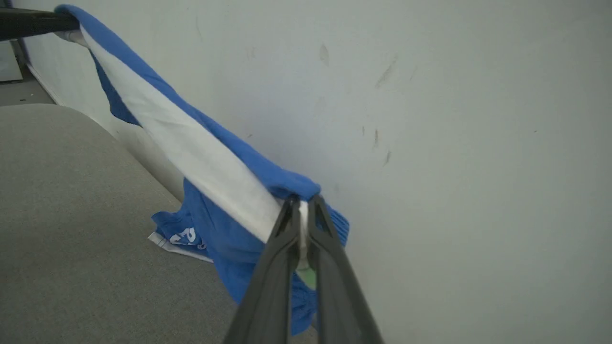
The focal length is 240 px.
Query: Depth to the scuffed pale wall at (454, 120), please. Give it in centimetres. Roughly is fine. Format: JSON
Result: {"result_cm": 16}
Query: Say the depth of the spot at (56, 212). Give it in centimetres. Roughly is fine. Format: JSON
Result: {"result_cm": 29}
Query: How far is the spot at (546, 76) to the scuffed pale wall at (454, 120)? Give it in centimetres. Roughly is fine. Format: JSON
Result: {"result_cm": 5}
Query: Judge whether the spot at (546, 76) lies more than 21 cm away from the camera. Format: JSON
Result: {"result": false}
